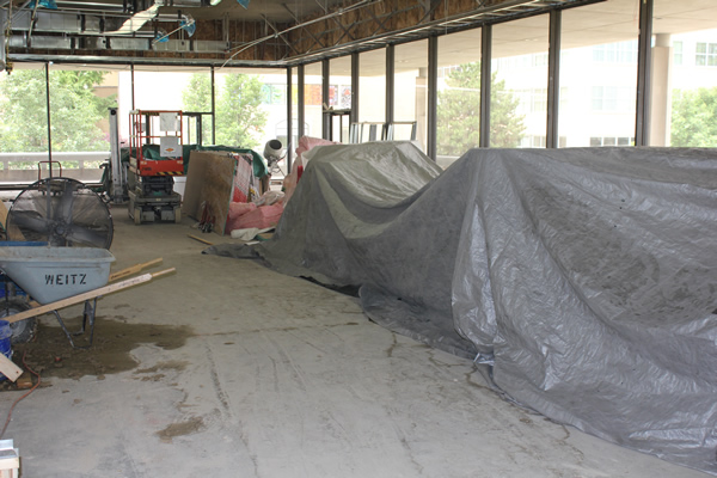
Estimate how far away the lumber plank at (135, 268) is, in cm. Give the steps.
Opposite edges: (108, 279), (162, 260)
Real span ≈ 40.3 cm
Span in pixels = √((162 − 108)² + (279 − 260)²) = 57 px
Focal length ≈ 670 px
Distance = focal length × real span / span in pixels = 670 × 40.3 / 57 = 473.7 cm
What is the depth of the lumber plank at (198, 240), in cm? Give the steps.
Opposite edges: (187, 234), (212, 245)
Real span ≈ 38.7 cm
Span in pixels = √((212 − 187)² + (245 − 234)²) = 27 px
Distance = focal length × real span / span in pixels = 670 × 38.7 / 27 = 960.3 cm
